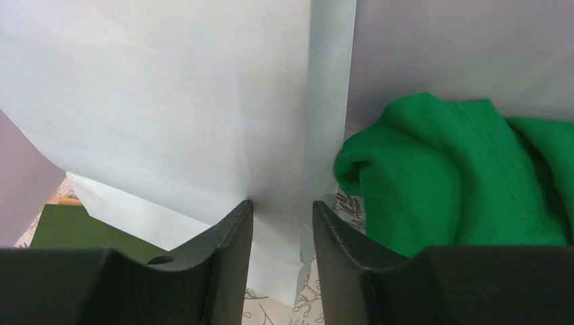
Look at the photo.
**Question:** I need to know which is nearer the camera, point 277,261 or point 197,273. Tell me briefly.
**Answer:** Checking point 277,261 against point 197,273, the one with less depth is point 197,273.

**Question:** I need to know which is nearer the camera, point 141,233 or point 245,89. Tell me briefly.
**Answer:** Checking point 141,233 against point 245,89, the one with less depth is point 245,89.

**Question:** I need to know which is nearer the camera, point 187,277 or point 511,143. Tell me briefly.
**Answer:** Checking point 187,277 against point 511,143, the one with less depth is point 187,277.

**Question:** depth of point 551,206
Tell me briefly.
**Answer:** The camera sees point 551,206 at a depth of 13.9 centimeters.

